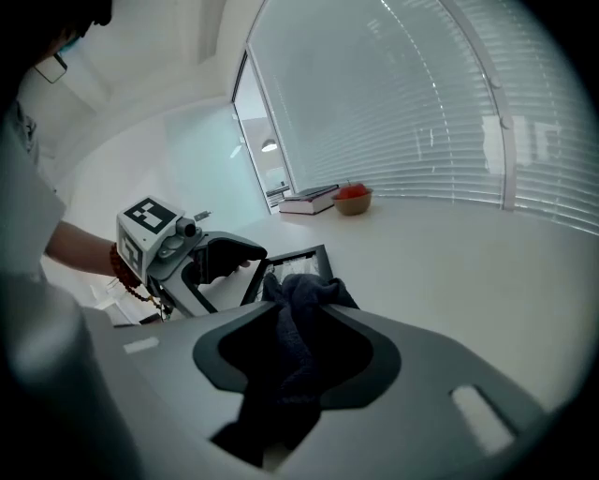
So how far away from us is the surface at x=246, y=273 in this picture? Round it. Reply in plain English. Looking through the camera, the surface at x=246, y=273 is about 24 cm away.
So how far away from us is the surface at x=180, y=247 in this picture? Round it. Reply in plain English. Looking through the camera, the surface at x=180, y=247 is about 15 cm away.
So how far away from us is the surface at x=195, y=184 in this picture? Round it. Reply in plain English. Looking through the camera, the surface at x=195, y=184 is about 142 cm away.
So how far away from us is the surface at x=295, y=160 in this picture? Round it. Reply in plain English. Looking through the camera, the surface at x=295, y=160 is about 90 cm away.
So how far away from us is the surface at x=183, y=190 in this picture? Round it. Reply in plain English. Looking through the camera, the surface at x=183, y=190 is about 135 cm away.
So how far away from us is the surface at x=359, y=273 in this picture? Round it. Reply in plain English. Looking through the camera, the surface at x=359, y=273 is about 16 cm away.
